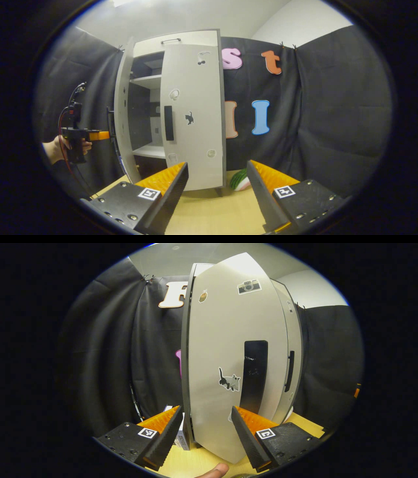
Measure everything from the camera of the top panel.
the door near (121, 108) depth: 42 centimetres
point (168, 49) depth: 39 centimetres
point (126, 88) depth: 47 centimetres
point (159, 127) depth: 75 centimetres
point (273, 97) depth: 85 centimetres
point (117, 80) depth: 36 centimetres
